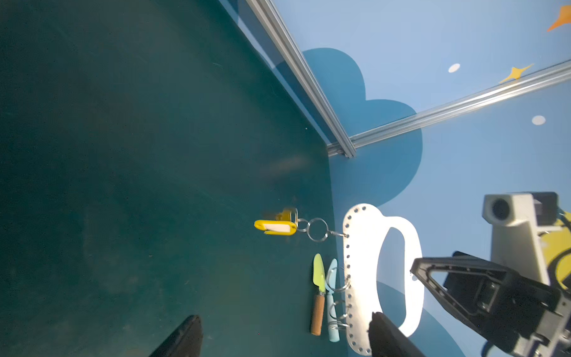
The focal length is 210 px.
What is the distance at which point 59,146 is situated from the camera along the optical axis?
176mm

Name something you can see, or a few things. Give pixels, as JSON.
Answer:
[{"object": "keyring", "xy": [277, 228]}]

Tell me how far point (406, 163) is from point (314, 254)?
0.43m

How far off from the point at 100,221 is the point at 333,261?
53.7 cm

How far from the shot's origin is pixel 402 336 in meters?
0.07

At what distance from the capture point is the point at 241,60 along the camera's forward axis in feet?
1.42

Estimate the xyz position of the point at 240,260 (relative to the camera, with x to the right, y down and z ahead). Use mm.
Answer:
(-69, 119, 316)

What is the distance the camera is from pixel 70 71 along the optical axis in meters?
0.20

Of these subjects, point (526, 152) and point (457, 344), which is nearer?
point (457, 344)

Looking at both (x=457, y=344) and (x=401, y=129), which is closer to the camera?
(x=457, y=344)

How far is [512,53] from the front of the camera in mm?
535

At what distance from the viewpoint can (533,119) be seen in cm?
56.8

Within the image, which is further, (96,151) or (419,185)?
(419,185)

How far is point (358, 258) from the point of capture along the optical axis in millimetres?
218

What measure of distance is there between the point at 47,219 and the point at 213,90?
0.25 meters

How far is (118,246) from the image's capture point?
0.19 m

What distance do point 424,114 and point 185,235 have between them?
76.2 centimetres

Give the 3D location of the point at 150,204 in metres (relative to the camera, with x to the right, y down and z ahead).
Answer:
(-0.144, 0.026, 0.225)
